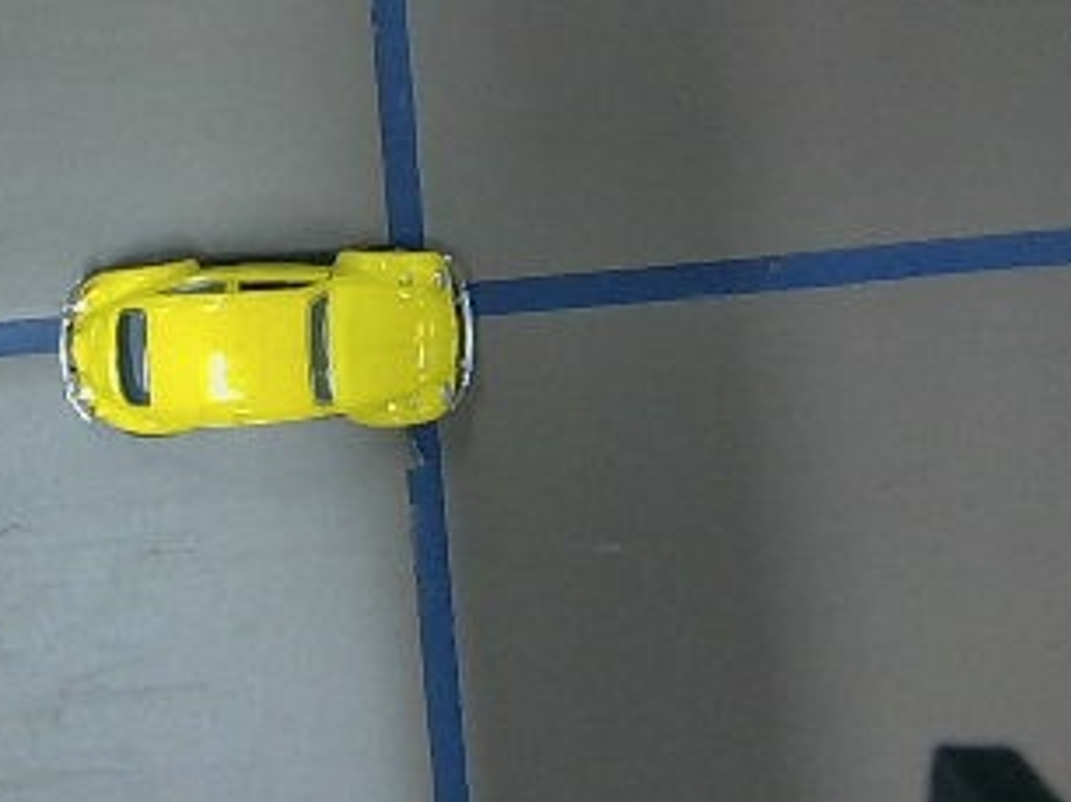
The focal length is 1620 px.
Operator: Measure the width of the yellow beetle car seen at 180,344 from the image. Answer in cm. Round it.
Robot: approximately 4 centimeters
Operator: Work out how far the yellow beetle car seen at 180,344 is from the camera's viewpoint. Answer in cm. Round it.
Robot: approximately 42 centimeters
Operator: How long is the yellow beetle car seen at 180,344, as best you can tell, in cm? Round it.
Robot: approximately 11 centimeters
